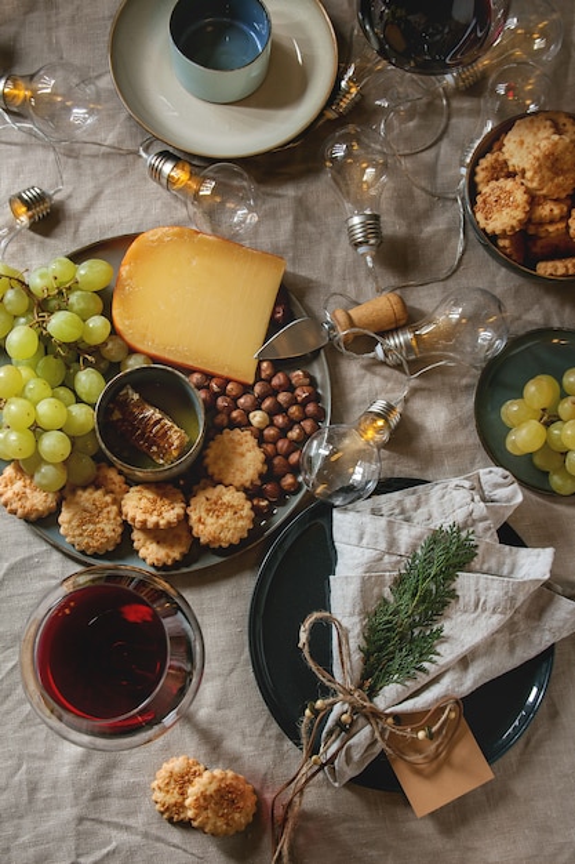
> The dark green plate seen at (310, 592) from the small bowl of honey seen at (150, 423), distance? Tell me briefly.
0.182 metres or so.
> Camera-to-point at (243, 247) range? Tell me briefly.
About 1.048 metres from the camera.
> Tell me how far into the scene the dark green plate seen at (310, 592) sits, measured from the camera. Tell me briefly.
Roughly 1.014 metres.
> Need depth of the twine bow seen at (341, 730) from the camera. Tell me briefly.
0.967 metres, roughly.
> Now find how far the point at (243, 247) is from the cheese wedge seen at (196, 300). Tell me briefly.
That's roughly 0.057 metres.
> Now find how far the point at (14, 28) is from the twine bow seen at (341, 730). Tell me briefly.
Just about 0.639 metres.
> How far do you reckon the point at (104, 537) is from the point at (433, 683)? Tell me briefly.
Looks like 0.275 metres.
